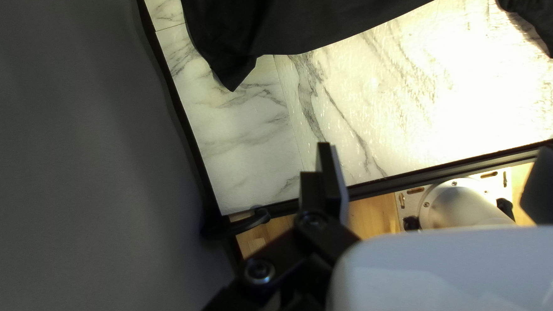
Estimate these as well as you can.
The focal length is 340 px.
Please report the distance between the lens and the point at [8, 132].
I'd estimate 279 millimetres.

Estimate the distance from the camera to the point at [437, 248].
76 millimetres, roughly.

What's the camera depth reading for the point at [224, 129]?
547 millimetres.

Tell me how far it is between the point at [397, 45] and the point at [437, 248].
Straight line: 474 millimetres.

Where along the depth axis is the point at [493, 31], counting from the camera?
479 millimetres.

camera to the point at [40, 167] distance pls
The point at [40, 167] sits about 299 millimetres away.

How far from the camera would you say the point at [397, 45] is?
I'd say 493 millimetres.

